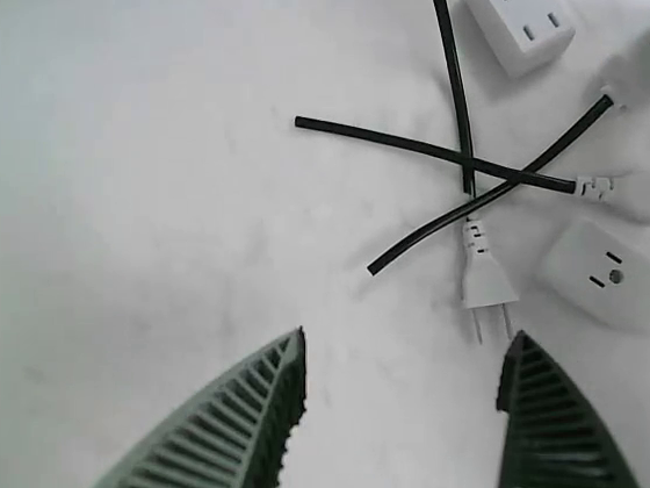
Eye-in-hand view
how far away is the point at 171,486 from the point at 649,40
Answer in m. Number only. 0.24
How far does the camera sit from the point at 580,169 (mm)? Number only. 233
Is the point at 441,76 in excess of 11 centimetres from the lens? yes
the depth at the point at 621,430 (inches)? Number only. 8
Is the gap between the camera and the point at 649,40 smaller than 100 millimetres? no
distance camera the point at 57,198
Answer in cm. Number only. 27
